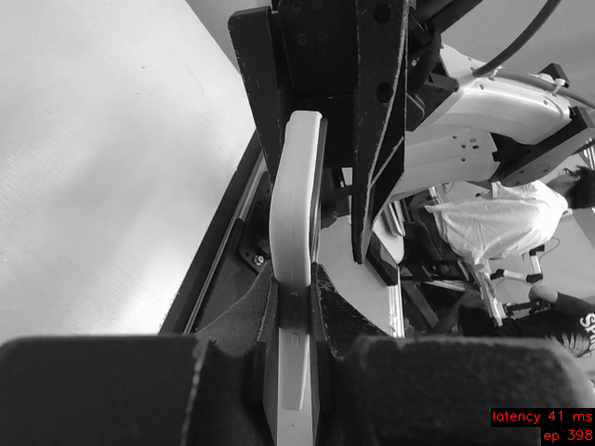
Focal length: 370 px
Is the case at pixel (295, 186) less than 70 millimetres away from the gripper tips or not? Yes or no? yes
